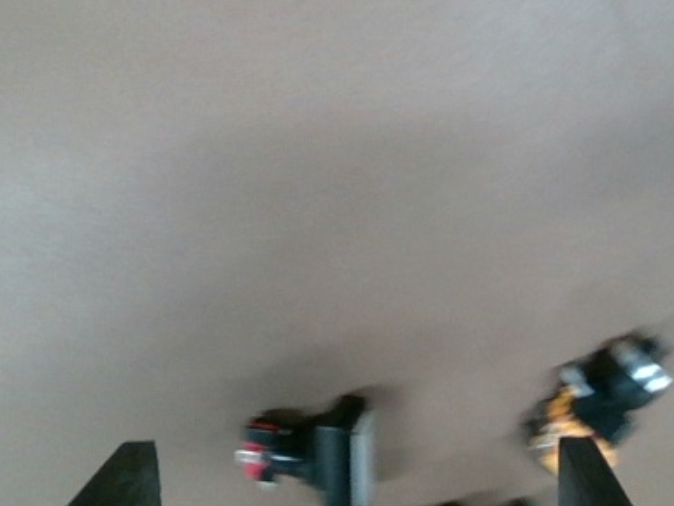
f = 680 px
The range from the camera to pixel 327,375 is 13.6 in.
Pixel 181,419 has a depth from the camera of 14.2 in.
Straight-line distance, pixel 376,176 to pixel 367,408: 4.5 in.
From where the picture was taken, pixel 25,167 is about 13.4 in away.
